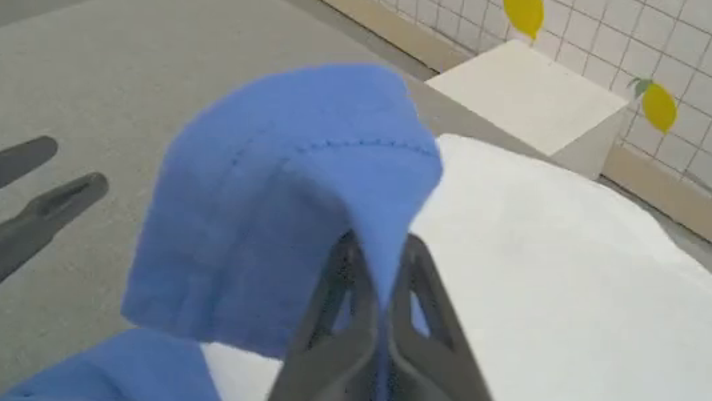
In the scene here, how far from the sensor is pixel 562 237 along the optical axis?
424mm

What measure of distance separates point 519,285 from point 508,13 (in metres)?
0.755

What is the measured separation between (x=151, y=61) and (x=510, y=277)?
0.348 metres

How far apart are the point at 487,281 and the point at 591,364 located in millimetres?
72

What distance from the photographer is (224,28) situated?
1.987ft

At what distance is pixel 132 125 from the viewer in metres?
0.481

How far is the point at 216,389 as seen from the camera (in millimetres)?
326

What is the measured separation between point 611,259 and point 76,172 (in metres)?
0.351

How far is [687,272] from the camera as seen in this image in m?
0.412

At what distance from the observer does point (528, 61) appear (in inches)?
40.03

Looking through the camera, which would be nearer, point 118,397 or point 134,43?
point 118,397

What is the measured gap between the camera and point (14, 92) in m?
0.505

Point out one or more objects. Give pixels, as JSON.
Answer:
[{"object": "sleeve", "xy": [282, 191]}]

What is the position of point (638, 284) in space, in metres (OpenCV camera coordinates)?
(0.171, 0.051, 0.401)

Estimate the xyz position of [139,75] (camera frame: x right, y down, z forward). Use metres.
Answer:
(-0.176, -0.102, 0.534)

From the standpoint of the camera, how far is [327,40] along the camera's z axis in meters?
0.600

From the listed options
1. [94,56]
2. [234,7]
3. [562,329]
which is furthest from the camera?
[234,7]
